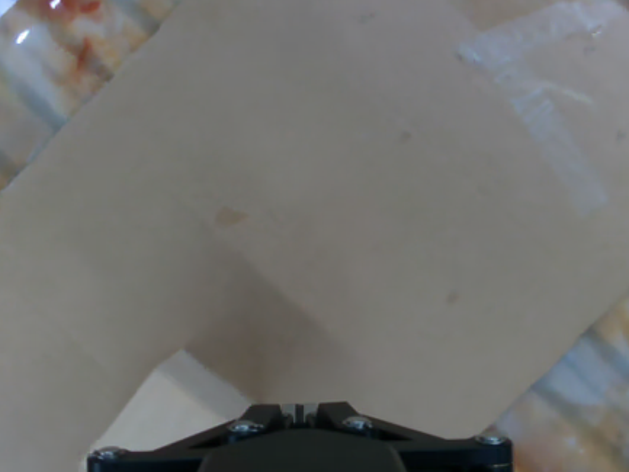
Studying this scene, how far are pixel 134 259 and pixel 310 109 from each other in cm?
13.2

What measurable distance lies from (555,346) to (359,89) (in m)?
0.182

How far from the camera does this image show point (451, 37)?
0.372m

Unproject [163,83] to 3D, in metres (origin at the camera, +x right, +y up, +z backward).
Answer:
(-0.087, 0.087, -0.376)

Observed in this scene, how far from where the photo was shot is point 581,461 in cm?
37.3

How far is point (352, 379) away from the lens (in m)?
0.370

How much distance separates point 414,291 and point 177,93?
17.6 cm

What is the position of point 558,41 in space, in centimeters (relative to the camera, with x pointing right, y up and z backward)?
(13.6, 10.8, -37.1)

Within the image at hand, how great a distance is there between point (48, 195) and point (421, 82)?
0.223 metres

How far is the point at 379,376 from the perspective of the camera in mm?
370

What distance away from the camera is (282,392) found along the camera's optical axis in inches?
14.63

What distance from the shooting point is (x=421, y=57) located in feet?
1.221

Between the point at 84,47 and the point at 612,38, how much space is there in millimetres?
300

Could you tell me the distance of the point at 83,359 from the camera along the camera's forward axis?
14.68 inches

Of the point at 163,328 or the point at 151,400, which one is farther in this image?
the point at 163,328

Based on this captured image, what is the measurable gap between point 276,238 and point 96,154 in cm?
11.4

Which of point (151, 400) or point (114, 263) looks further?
point (114, 263)

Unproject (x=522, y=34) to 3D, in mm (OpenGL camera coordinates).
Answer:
(116, 113, -371)

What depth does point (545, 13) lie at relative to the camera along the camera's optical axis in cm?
37.2

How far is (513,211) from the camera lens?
0.369 m
